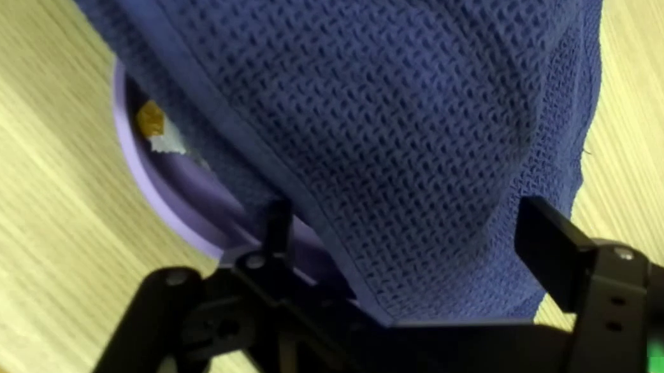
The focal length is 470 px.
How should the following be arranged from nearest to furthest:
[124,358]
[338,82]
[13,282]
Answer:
[124,358], [338,82], [13,282]

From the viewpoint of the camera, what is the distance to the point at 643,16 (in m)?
0.292

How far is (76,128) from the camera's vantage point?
159mm

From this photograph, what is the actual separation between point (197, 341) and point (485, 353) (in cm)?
6.0

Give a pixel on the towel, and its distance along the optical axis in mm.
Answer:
[385, 135], 141 mm

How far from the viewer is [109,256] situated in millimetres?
167

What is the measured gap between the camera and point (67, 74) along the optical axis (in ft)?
0.511

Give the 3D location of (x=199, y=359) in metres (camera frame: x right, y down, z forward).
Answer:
(-0.030, 0.039, 0.105)

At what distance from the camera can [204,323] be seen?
105 millimetres

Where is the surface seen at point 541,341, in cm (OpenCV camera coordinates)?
(3.9, 2.9, 8.9)

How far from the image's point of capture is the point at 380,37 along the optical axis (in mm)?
136

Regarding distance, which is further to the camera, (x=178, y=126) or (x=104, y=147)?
(x=104, y=147)

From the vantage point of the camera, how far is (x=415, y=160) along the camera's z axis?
0.146 m

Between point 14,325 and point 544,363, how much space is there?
0.162m

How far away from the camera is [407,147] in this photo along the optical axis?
14.4cm

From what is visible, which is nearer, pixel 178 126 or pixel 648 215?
pixel 178 126

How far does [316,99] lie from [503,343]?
0.079 m

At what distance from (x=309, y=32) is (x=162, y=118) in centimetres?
5.7
